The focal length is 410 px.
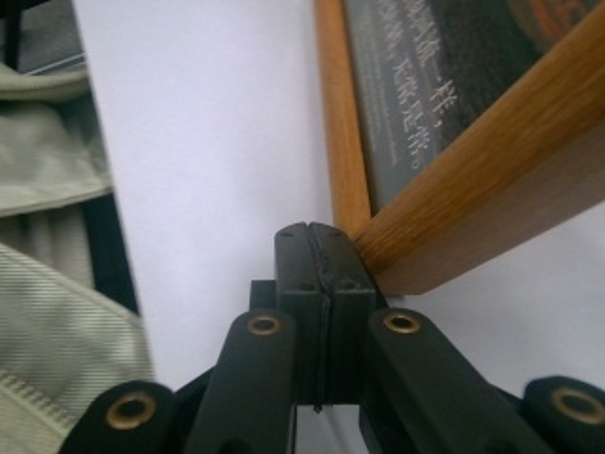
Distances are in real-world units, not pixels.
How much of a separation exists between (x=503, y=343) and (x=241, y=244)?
74mm

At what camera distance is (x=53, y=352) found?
4.82 inches

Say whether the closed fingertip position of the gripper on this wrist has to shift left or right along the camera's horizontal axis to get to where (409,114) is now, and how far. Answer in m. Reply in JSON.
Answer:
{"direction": "right", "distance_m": 0.020}

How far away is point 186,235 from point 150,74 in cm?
7.3

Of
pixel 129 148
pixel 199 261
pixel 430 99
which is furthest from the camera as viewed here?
pixel 129 148

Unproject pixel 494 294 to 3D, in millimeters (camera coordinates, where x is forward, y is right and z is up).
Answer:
(111, 50, -18)

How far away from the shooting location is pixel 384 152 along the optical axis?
0.088 metres

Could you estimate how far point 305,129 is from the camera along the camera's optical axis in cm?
13.8

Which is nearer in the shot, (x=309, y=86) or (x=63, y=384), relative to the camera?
(x=63, y=384)

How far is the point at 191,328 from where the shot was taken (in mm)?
110

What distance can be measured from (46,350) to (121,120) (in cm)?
8.2

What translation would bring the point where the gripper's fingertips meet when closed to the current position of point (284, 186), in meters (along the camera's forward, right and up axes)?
(0.016, -0.007, 0.019)

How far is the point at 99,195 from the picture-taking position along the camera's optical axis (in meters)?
0.157

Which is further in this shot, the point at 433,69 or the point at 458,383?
the point at 433,69

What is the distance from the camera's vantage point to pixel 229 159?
0.441ft

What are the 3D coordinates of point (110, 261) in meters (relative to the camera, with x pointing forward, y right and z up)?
(0.158, -0.077, -0.014)

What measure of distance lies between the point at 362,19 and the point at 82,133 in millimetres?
154

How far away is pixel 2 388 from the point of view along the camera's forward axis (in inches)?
3.78

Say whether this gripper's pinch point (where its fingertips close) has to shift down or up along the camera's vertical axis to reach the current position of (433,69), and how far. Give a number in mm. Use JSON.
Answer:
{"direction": "up", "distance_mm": 35}

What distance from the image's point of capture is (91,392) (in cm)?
12.7

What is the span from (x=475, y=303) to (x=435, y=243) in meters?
0.052

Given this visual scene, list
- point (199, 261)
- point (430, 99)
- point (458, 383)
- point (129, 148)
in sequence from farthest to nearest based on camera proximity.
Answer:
point (129, 148)
point (199, 261)
point (430, 99)
point (458, 383)

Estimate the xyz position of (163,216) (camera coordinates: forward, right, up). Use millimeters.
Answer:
(126, -44, 3)

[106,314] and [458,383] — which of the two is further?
[106,314]

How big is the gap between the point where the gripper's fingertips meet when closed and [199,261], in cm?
3.2

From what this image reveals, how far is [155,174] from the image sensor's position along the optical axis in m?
0.133

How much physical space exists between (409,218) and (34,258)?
0.134 m
